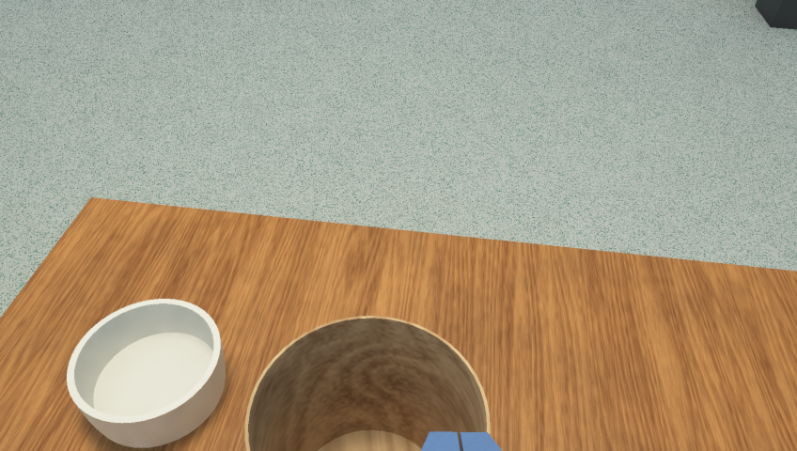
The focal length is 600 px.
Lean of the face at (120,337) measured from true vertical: 5°
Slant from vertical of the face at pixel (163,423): 2°
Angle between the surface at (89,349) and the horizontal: 89°
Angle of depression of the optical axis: 44°
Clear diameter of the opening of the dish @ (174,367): 68 mm
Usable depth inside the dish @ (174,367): 25 mm
